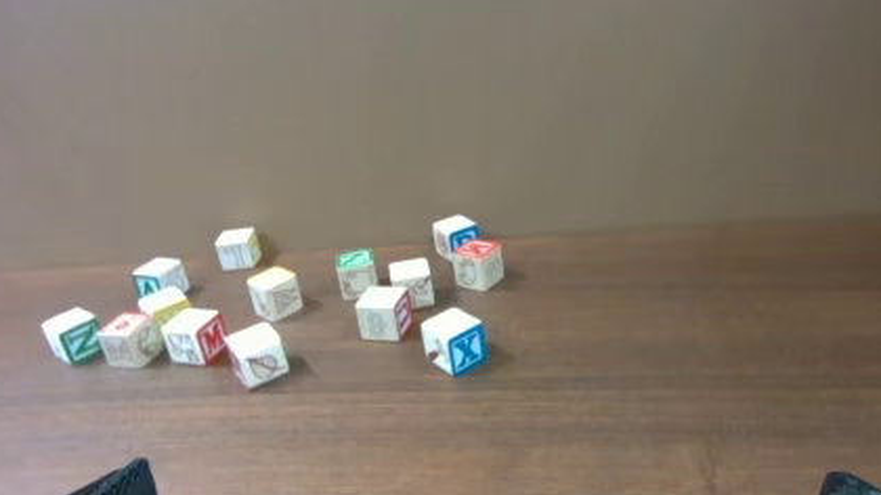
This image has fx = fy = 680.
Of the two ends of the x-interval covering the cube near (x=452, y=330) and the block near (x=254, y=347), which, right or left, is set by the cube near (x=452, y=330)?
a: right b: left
a: right
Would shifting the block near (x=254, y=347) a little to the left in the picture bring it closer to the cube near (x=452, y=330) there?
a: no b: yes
a: no
